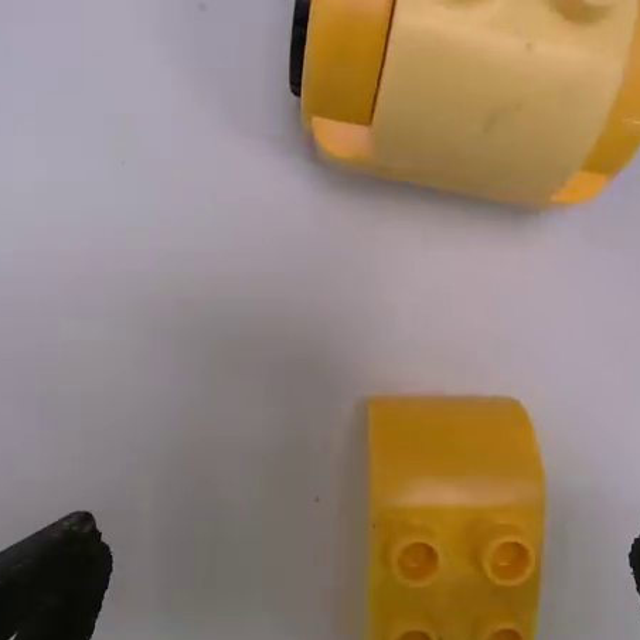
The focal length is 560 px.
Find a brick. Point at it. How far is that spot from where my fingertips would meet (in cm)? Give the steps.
Where the fingertips would meet: at (367, 545), depth ≈ 9.5 cm
Brick: at (456, 489), depth ≈ 9.6 cm
Forward = object depth - fingertip depth = 9.6 - 9.5 = 0.1 cm
Right of the fingertips ≈ 1.6 cm
Down from the fingertips ≈ -0.9 cm
Straight-line distance = √(forward² + right² + down²) = √(0.1² + 1.6² + (-0.9)²) = 1.8 cm
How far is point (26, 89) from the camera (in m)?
0.104
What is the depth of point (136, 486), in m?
0.114
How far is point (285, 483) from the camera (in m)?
0.116
